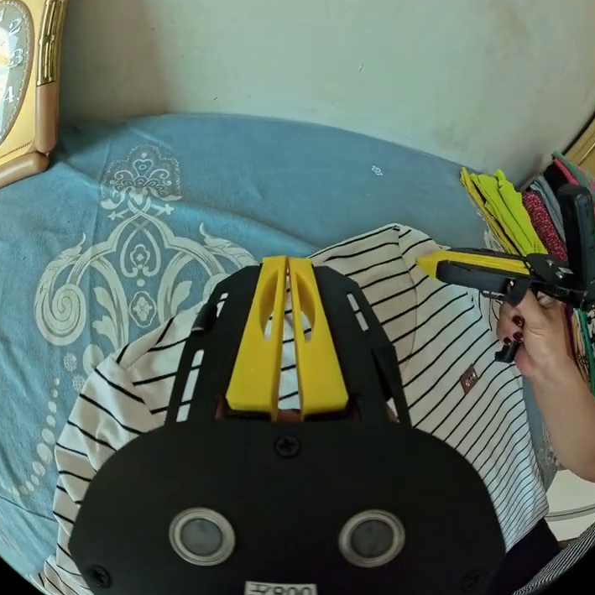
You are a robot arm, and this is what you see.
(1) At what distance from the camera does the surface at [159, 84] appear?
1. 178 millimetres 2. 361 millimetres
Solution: 2
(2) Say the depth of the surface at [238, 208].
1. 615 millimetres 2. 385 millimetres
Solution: 2
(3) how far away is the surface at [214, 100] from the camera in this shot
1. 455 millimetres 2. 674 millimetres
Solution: 1
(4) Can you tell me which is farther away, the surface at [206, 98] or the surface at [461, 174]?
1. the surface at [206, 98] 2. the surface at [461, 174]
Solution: 2
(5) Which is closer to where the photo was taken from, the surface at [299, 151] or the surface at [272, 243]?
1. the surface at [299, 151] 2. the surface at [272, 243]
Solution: 2
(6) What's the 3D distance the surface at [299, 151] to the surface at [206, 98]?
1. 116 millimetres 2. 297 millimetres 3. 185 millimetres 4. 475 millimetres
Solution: 2
